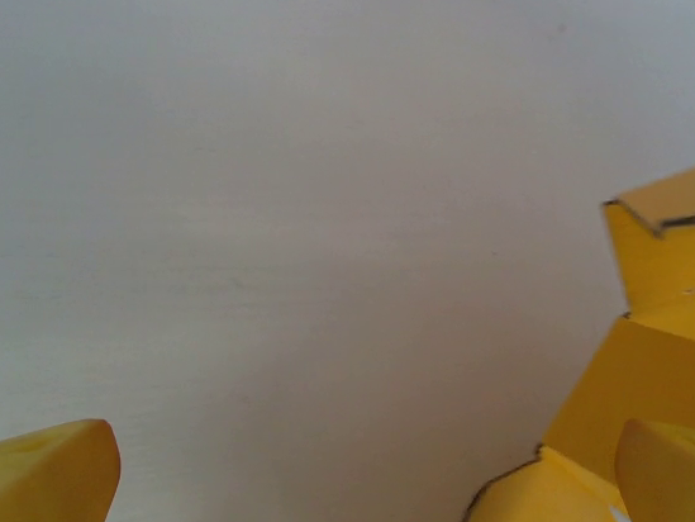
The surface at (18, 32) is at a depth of 134 mm.
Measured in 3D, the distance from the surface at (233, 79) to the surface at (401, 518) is 160 mm.
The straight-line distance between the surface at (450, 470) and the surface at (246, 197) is 125 mm.
